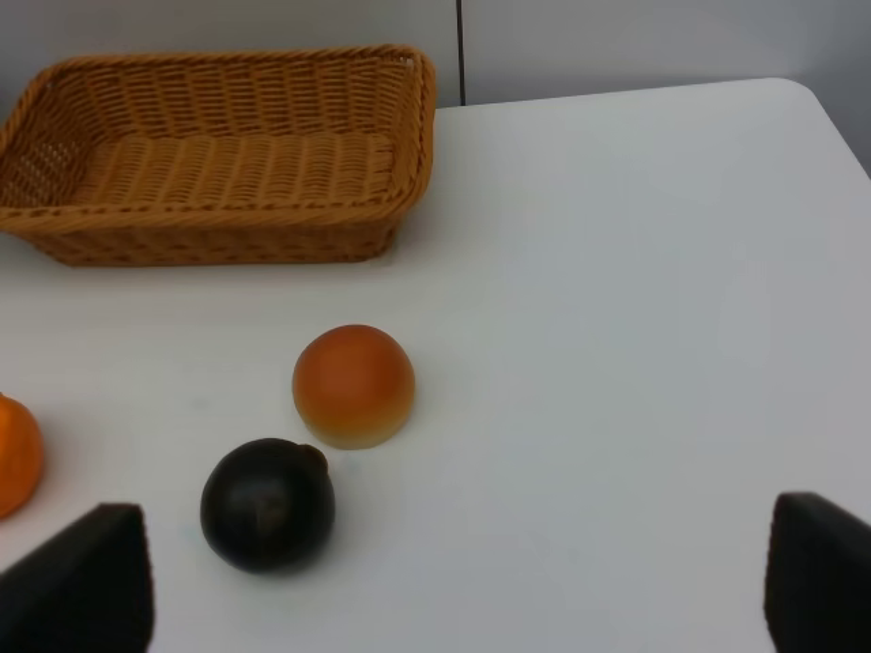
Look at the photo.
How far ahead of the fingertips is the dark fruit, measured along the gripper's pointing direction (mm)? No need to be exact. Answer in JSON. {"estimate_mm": 215}
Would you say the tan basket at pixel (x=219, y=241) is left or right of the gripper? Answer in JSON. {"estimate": "left"}
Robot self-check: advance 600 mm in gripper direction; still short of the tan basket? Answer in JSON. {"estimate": false}
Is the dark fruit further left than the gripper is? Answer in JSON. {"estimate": true}
